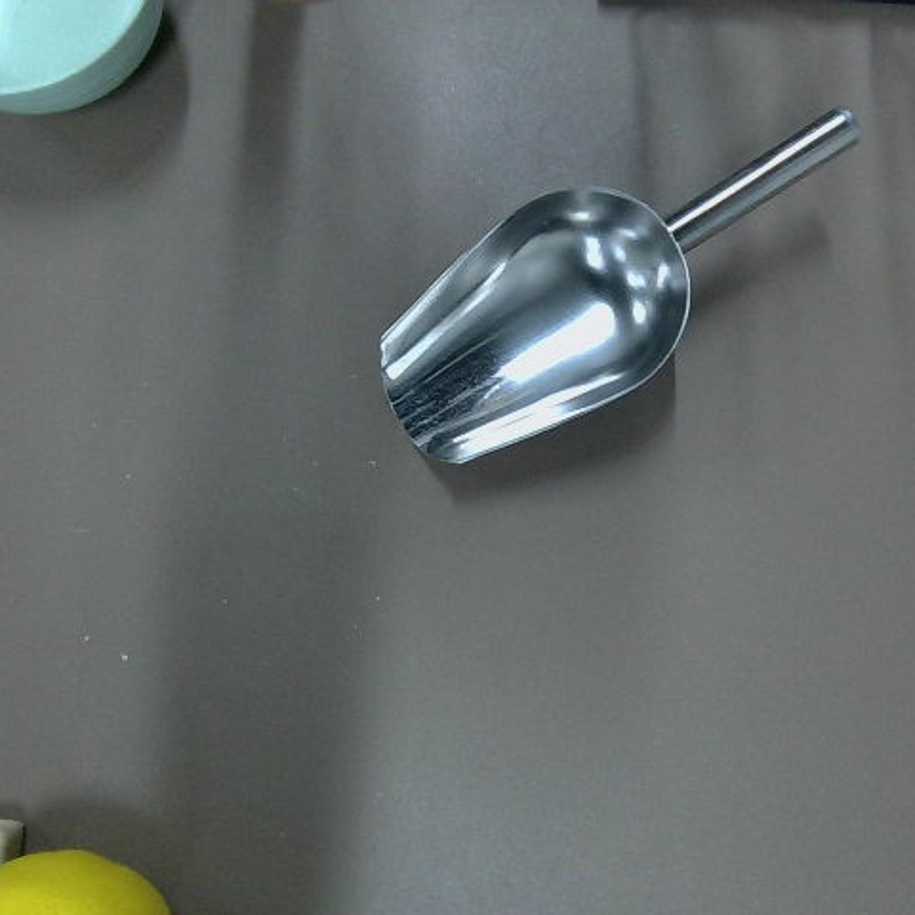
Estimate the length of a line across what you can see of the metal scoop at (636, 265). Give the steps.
Physical span ≈ 20.3 cm
Edge pixels: (389, 398), (793, 182)
Span in the image = sqrt((793 - 389)^2 + (398 - 182)^2) = 458 px
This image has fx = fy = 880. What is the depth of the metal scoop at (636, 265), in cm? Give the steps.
Distance from the camera = focal length * physical span / span in the image = 880 * 20.3 / 458 = 39.0 cm
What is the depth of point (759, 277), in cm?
42.8
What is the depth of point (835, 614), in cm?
40.5
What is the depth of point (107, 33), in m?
0.436
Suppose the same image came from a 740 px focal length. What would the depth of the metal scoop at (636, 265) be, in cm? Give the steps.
Distance from the camera = focal length * physical span / span in the image = 740 * 20.3 / 458 = 32.8 cm
